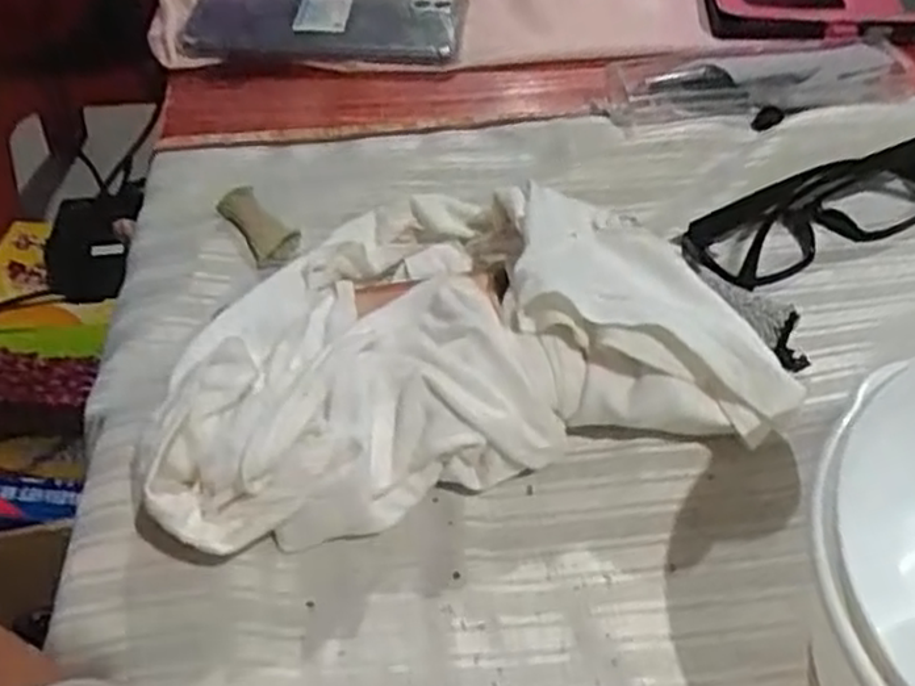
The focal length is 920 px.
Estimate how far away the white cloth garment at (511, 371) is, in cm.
35.2
